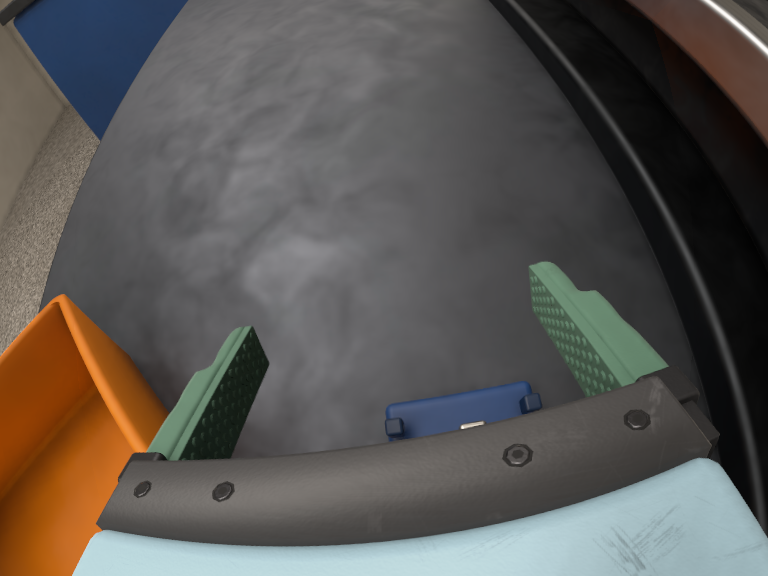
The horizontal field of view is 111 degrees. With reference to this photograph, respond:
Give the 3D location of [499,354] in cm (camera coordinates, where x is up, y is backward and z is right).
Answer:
(-4.3, -24.3, 7.4)

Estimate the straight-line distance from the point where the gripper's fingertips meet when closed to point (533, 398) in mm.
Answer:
105

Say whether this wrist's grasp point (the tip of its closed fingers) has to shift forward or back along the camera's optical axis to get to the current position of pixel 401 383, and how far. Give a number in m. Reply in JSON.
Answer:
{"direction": "forward", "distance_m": 0.092}

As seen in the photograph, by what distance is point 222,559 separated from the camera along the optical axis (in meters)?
0.046

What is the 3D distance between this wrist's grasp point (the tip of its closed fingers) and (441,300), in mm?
119

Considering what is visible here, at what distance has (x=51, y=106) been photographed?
241.6 cm

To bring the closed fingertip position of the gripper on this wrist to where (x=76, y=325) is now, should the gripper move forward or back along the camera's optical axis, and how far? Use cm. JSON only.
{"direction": "forward", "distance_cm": 3.7}

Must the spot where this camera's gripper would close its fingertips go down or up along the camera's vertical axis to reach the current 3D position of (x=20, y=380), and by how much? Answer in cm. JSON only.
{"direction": "down", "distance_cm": 5.5}

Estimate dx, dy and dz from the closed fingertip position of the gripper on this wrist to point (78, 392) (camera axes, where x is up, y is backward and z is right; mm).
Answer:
(-72, -90, -247)

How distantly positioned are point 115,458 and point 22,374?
0.305 feet

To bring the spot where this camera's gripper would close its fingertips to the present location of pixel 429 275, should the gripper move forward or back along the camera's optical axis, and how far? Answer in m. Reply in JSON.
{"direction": "forward", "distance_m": 0.123}

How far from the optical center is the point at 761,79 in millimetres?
120

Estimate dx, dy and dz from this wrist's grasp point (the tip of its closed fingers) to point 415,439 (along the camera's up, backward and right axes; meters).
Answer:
(-0.014, 0.089, 0.003)

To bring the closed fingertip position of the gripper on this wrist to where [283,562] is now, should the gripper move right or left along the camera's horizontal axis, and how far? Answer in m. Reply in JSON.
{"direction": "left", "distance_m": 0.017}

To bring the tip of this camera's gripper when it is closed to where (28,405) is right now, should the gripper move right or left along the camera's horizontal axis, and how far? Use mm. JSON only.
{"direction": "left", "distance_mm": 271}

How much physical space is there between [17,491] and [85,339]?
0.633 ft

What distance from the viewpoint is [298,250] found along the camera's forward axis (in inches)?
11.84

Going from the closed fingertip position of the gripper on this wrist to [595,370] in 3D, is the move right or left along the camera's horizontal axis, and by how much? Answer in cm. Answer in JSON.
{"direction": "right", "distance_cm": 5.1}

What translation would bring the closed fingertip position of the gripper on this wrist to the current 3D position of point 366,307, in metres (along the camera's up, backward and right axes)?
(-0.002, -0.119, -0.015)

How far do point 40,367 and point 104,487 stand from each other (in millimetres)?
98
